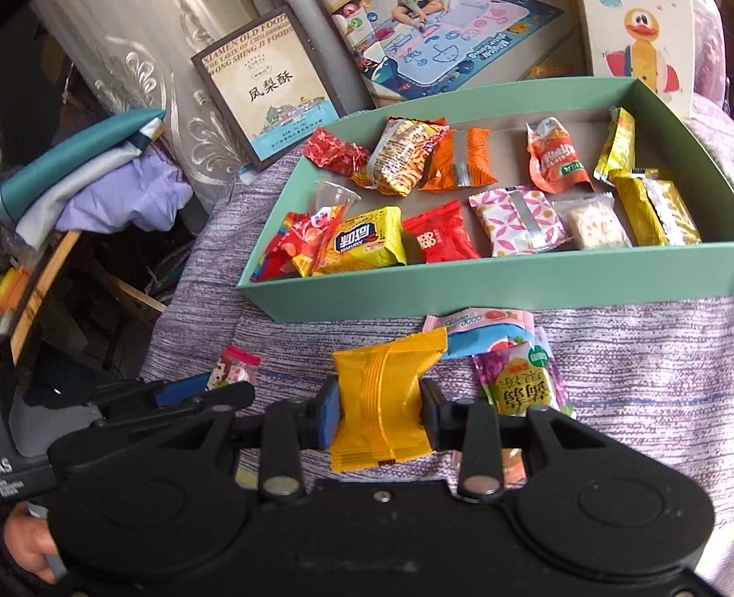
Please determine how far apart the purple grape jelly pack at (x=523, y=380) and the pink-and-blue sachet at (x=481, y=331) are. about 3.9 centimeters
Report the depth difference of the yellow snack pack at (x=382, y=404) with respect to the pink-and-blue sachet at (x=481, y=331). about -7.0 centimeters
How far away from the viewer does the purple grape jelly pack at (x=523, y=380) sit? about 18.1 centimeters
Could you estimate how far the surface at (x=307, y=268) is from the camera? about 24.6 centimeters
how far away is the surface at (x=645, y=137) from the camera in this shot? about 23.5 centimeters
